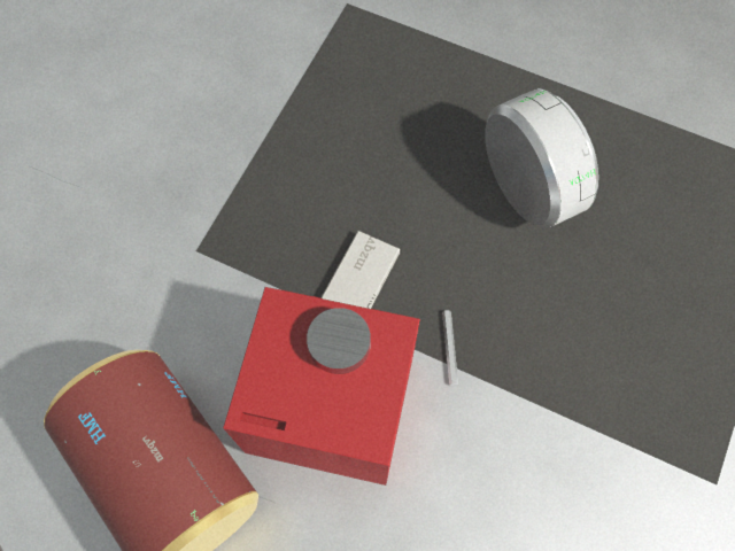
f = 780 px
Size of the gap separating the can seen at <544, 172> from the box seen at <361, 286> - 8.4 cm
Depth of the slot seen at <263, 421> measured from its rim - 0.5 cm
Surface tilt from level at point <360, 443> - 0°
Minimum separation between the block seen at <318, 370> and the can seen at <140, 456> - 0.6 cm
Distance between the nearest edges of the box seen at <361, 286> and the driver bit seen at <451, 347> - 4.3 cm
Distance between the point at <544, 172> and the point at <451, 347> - 12.3 cm
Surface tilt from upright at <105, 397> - 85°
